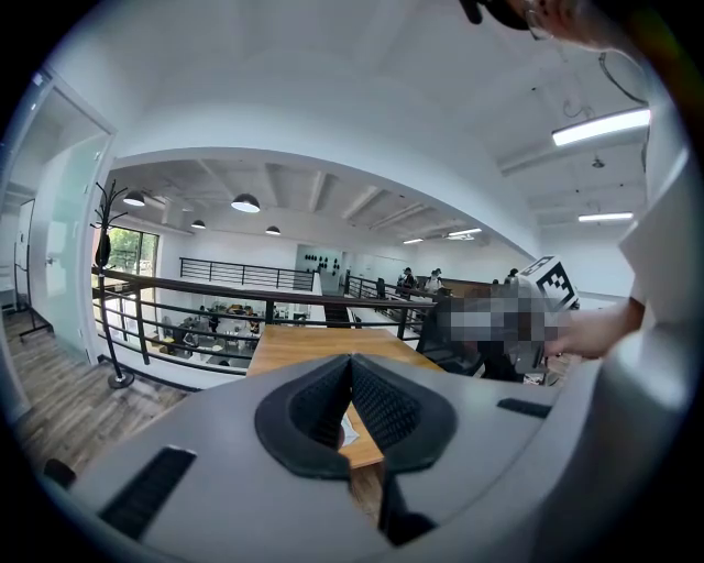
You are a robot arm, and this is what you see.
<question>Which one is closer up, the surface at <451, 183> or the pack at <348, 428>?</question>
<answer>pack at <348, 428></answer>
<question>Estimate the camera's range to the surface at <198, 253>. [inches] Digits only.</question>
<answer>206</answer>
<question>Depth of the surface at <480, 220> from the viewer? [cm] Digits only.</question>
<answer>190</answer>
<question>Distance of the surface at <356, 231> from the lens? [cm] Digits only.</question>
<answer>733</answer>
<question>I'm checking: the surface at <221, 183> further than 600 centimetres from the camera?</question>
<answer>no</answer>
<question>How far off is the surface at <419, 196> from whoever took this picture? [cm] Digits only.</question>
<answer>162</answer>
